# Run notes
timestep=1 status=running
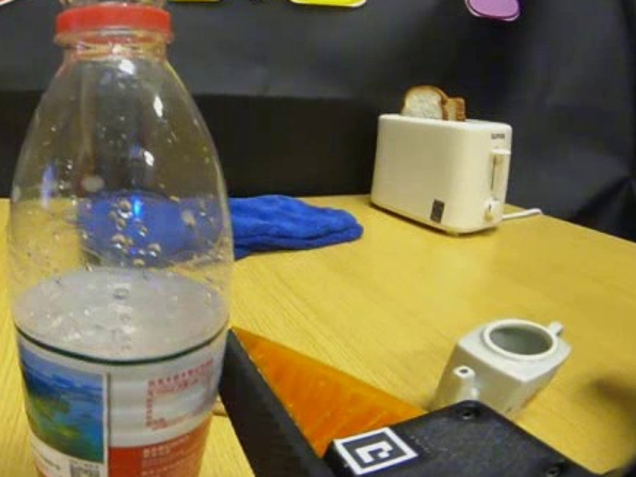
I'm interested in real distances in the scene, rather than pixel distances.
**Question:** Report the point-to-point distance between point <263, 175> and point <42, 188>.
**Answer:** About 64.4 centimetres.

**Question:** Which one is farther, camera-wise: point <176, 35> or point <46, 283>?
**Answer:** The farther one is point <176, 35>.

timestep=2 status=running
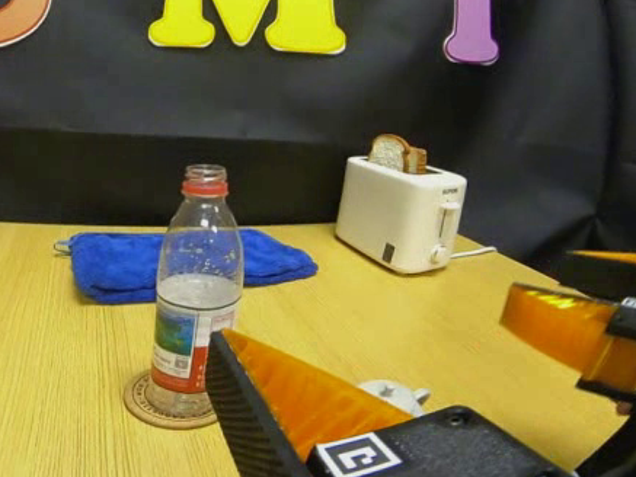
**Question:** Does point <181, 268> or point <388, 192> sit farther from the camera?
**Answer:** That would be point <388, 192>.

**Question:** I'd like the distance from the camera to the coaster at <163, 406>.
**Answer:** Its depth is about 32.6 centimetres.

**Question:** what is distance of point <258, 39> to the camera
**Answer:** Looks like 69.4 centimetres.

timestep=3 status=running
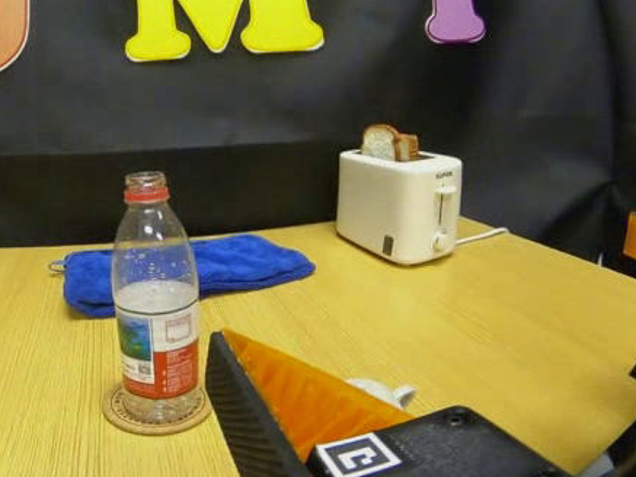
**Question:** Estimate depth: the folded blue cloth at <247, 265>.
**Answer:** I'd say 61.4 centimetres.

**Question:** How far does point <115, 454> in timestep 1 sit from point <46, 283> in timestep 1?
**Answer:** It's about 5.7 centimetres.

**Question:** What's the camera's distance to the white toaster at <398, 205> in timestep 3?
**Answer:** 66.0 centimetres from the camera.

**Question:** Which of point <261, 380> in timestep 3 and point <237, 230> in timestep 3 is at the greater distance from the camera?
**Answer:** Point <237, 230> in timestep 3 is farther.

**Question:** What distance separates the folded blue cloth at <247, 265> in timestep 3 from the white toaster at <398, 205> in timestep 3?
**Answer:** 23.0 centimetres

